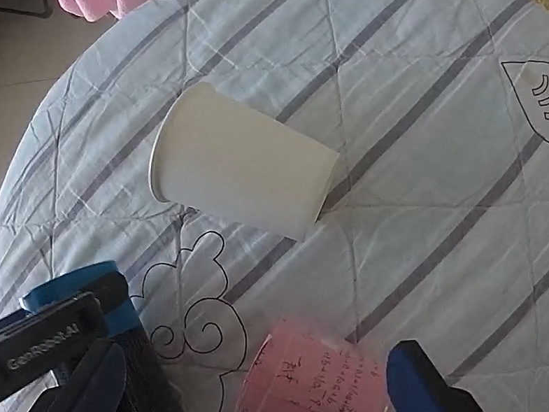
<question>If the photo is revealed on screen with an upward wipe, which of the white paper cup located at <224, 159> or the pink cup located at <305, 387> shows up first?</question>
<answer>The pink cup.</answer>
<question>Taking the top-left corner as the origin, which would have the minimum y pixel coordinate, the white paper cup located at <224, 159> or the pink cup located at <305, 387>?</question>
<answer>The white paper cup.</answer>
